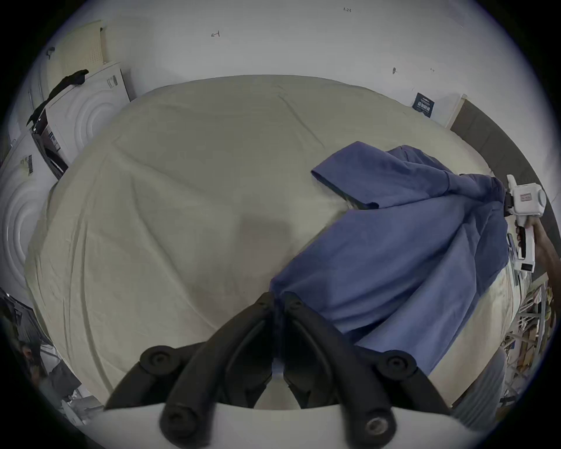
[request] farther from camera: the surface at (251, 226) than the surface at (238, 114)?
A) No
B) Yes
[reply] A
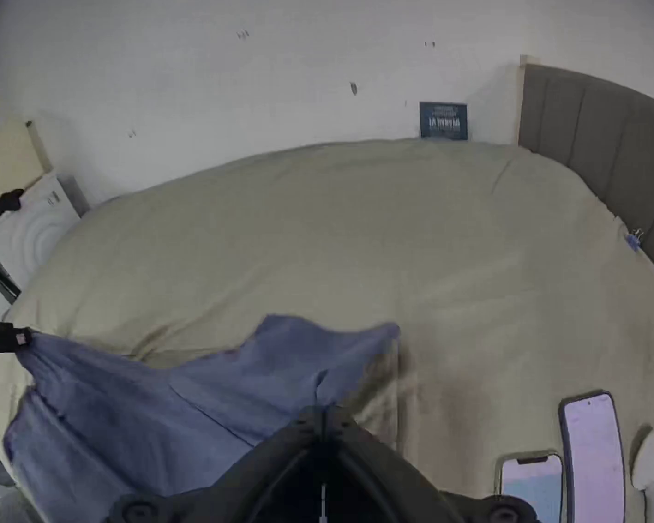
[request] farther from camera: the surface at (150, 255) than the surface at (530, 193)?
A) Yes
B) No
[reply] A
